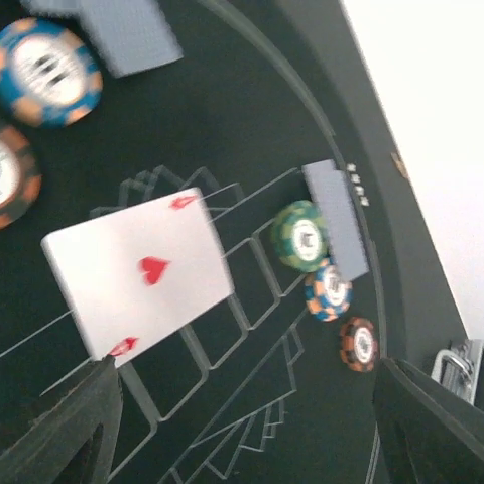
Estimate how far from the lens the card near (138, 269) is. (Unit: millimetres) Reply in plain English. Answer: From the viewpoint of this photo, the card near (138, 269) is 179mm away.
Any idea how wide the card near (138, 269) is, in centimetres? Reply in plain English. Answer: The true width of the card near (138, 269) is 6.1cm.
